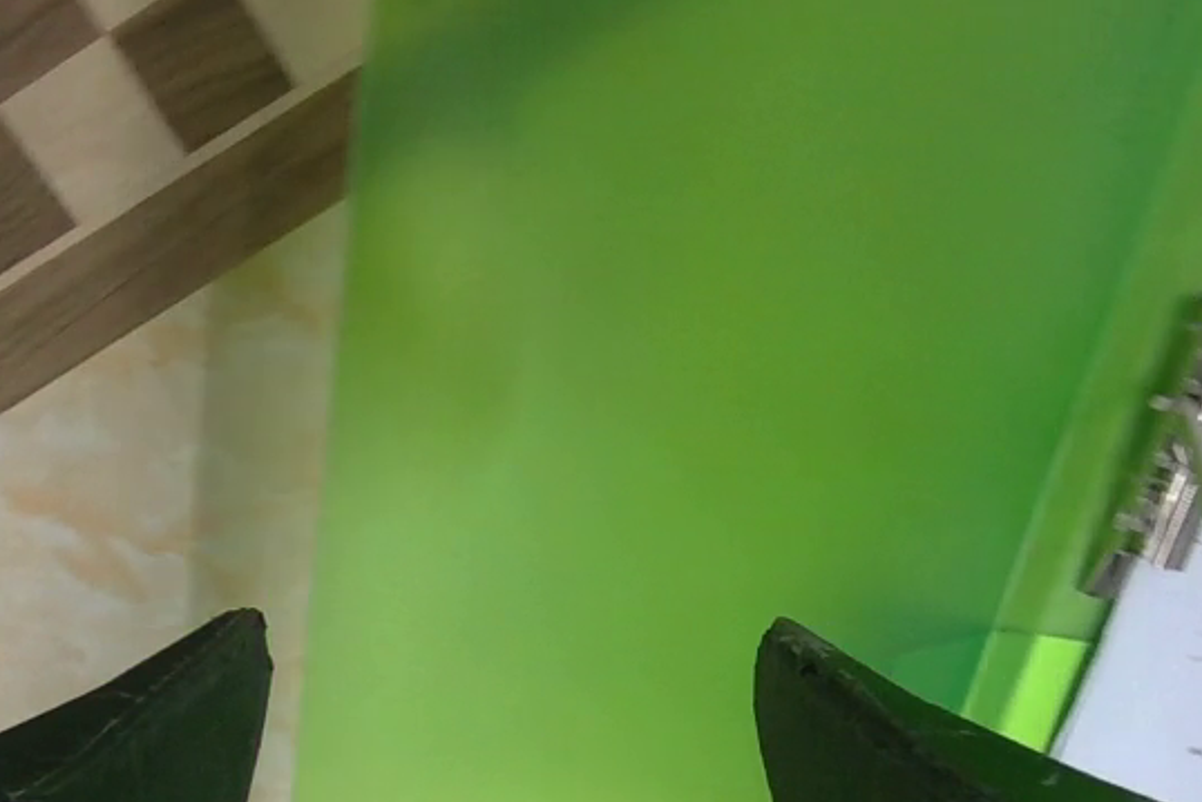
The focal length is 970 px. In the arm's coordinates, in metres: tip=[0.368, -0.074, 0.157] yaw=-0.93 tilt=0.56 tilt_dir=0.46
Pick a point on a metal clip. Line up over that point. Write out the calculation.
Metal clip: at (1200, 416)
Going straight down, the gripper lands at: (449, 434)
Error right in the image ≈ 0.234 m
Error up in the image ≈ 0.003 m
Image right, in the arm's axes = (cos(yaw), sin(yaw)) = (cos(-0.93), sin(-0.93)) = (0.598, -0.802)
Image up, in the arm's axes = (-sin(yaw), cos(yaw)) = (0.802, 0.598)
Move = error right * image right + error up * image up = 0.234 * (0.598, -0.802) + 0.003 * (0.802, 0.598) = (0.142, -0.186) m
Target = tip + move = (0.368, -0.074) + (0.142, -0.186) = (0.510, -0.260) m
Distance to move = sqrt(0.142^2 + (-0.186)^2) = 0.234 m
Lined up before the move (within 0.02 m)? 0.234 >= 0.02, so no
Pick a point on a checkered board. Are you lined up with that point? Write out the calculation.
Checkered board: at (16, 106)
Going straight down, the gripper lands at: (449, 434)
Error right in the image ≈ -0.099 m
Error up in the image ≈ 0.085 m
Image right, in the arm's axes = (cos(yaw), sin(yaw)) = (cos(-0.93), sin(-0.93)) = (0.598, -0.802)
Image up, in the arm's axes = (-sin(yaw), cos(yaw)) = (0.802, 0.598)
Move = error right * image right + error up * image up = -0.099 * (0.598, -0.802) + 0.085 * (0.802, 0.598) = (0.009, 0.130) m
Target = tip + move = (0.368, -0.074) + (0.009, 0.130) = (0.377, 0.056) m
Distance to move = sqrt(0.009^2 + 0.130^2) = 0.130 m
Lined up (within 0.02 m)? 0.130 >= 0.02, so no
